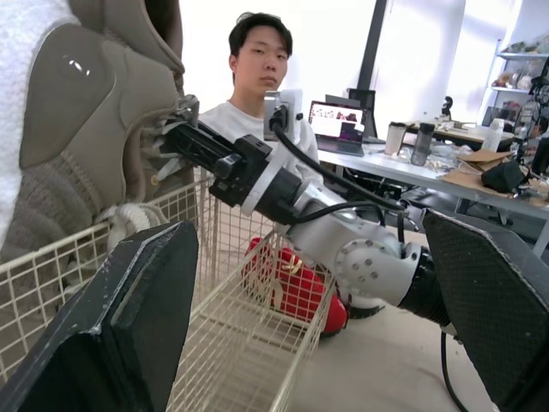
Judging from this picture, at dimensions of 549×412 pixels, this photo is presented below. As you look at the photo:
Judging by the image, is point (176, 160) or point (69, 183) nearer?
point (69, 183)

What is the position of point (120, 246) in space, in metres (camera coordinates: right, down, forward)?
(-0.033, 0.009, 0.072)

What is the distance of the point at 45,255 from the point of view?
0.183 m

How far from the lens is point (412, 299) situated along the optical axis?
0.904 ft

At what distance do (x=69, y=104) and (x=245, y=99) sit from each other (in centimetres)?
82.9

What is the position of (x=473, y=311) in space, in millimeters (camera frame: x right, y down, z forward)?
(44, 25, 76)

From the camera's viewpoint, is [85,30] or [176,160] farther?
[176,160]

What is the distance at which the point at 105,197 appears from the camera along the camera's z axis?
203 millimetres

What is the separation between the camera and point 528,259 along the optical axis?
67mm

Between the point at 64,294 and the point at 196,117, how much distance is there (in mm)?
174

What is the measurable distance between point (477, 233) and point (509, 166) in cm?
122.4

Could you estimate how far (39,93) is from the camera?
0.159 meters

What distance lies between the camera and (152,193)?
269 mm

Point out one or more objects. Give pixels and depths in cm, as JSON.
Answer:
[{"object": "small red shoe", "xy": [296, 287], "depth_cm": 41.9}]

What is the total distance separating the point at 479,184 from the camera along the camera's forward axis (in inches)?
45.28

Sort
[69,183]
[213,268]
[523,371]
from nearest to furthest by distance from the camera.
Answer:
[523,371], [69,183], [213,268]

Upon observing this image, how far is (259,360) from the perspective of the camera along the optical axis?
35.1 centimetres

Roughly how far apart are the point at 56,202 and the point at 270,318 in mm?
298
